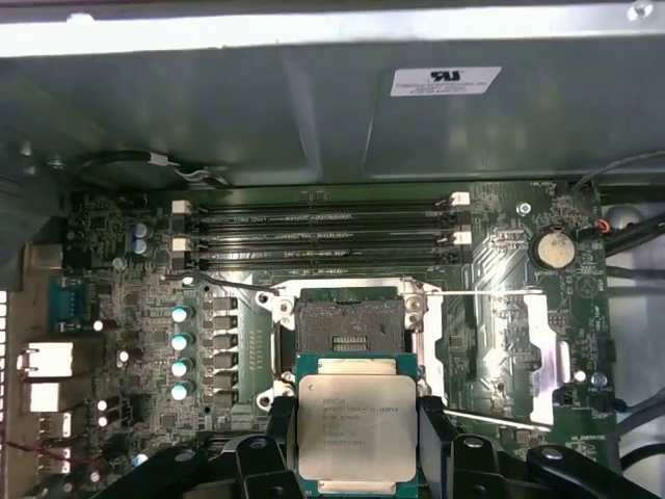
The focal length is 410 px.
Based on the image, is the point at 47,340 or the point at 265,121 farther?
the point at 47,340

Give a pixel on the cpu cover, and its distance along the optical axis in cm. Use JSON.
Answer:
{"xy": [542, 353], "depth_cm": 18.0}

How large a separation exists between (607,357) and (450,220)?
4.42 inches

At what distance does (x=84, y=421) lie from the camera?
21.9 cm

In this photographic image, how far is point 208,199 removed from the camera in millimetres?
233

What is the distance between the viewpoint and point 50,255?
0.21 metres

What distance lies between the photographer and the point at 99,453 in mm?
218

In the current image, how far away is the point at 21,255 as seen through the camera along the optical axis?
0.665 feet

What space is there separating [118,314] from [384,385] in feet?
0.53

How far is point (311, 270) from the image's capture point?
0.23 meters

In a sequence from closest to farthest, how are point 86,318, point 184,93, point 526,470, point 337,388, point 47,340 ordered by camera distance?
point 526,470, point 184,93, point 337,388, point 47,340, point 86,318

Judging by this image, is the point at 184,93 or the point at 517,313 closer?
the point at 184,93

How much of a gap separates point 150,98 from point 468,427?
0.21 meters

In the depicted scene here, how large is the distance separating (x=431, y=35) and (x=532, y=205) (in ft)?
0.57

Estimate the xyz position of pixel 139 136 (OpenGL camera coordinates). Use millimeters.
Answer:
(-77, 48, -166)

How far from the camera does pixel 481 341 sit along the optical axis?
22.5cm

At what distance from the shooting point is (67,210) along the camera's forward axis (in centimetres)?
20.1

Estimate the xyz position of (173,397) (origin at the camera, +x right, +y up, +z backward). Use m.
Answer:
(-0.086, -0.079, -0.226)
